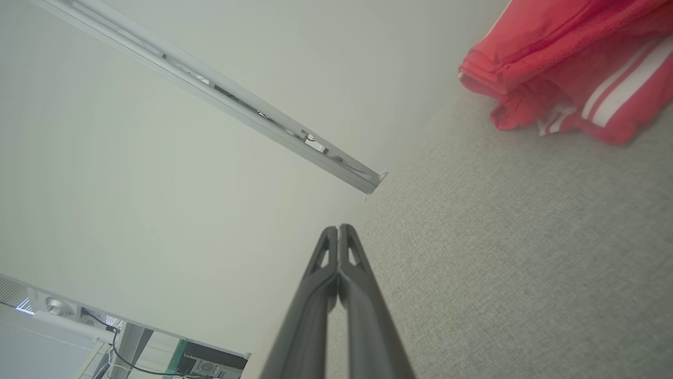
Along the camera's viewing axis, the surface at (x=346, y=184) is 77.2 centimeters out.
The real-world distance between the surface at (x=121, y=171) and the garment near (x=573, y=69) is approximately 94.2 centimeters.
The vector from the surface at (x=346, y=184) to the surface at (x=312, y=91) has a length of 26.9 centimeters.
Along the camera's viewing axis, the surface at (x=114, y=141) is 67.9 centimeters out.
Of the garment near (x=573, y=69) and the surface at (x=354, y=276), the more distant from the viewpoint is the garment near (x=573, y=69).
